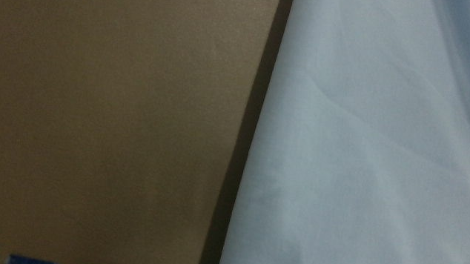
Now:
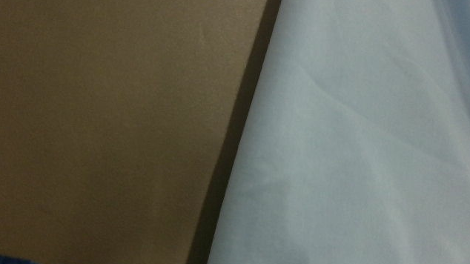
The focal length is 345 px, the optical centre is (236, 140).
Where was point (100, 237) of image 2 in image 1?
[118, 240]
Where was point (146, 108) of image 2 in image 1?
[161, 116]
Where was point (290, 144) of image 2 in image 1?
[297, 150]
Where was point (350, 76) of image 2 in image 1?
[355, 84]
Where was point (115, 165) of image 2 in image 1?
[132, 171]
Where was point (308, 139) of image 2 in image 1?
[315, 145]
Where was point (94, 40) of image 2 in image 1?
[113, 51]
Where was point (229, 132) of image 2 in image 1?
[239, 139]
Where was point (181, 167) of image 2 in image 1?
[194, 173]
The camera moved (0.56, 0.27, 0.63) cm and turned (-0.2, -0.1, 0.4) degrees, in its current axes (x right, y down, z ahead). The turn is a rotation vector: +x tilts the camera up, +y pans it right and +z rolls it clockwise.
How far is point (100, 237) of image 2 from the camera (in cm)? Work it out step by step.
In image 1: (118, 240)
Lens distortion: small
Corrected for the turn = (118, 240) rotated by (0.2, 0.1, -0.4) degrees = (119, 239)
Shift in x = 119 − 100 = 19 px
Pixels from centre = 119 − 236 = -117 px
Depth = (focal length × move right − pixels from centre × move ahead) ÷ shift = (345 × 0.56 − (-117) × 0.63) ÷ 19 = (193.2 − (-73.71)) ÷ 19 = 266.91 ÷ 19 = 14.0 cm
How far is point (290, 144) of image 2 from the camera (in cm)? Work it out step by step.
In image 1: (297, 150)
Lens distortion: small
Corrected for the turn = (297, 150) rotated by (0.2, 0.1, -0.4) degrees = (298, 148)
Shift in x = 298 − 290 = 8 px, too small to triangulate
Estimated depth ≈ 18.3 cm
